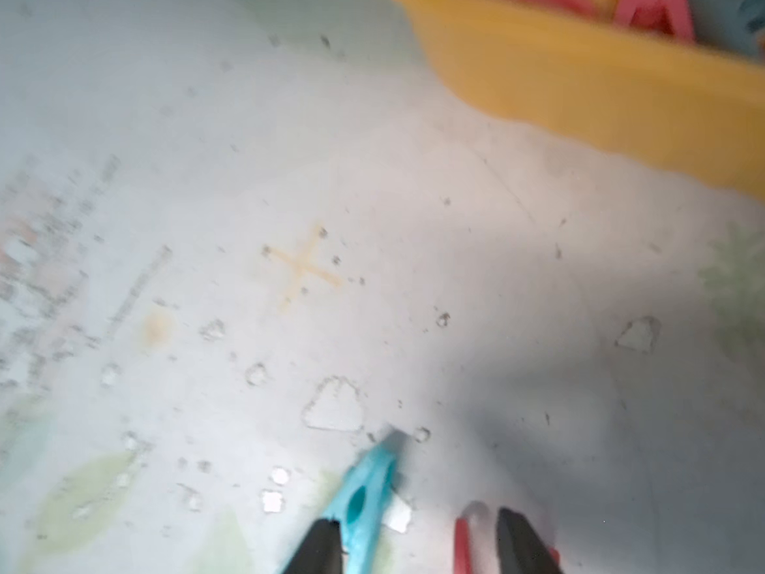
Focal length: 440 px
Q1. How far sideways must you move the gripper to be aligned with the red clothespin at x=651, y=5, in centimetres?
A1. right 7.0 centimetres

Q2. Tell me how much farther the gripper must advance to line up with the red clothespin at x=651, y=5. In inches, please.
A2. 3.4 inches

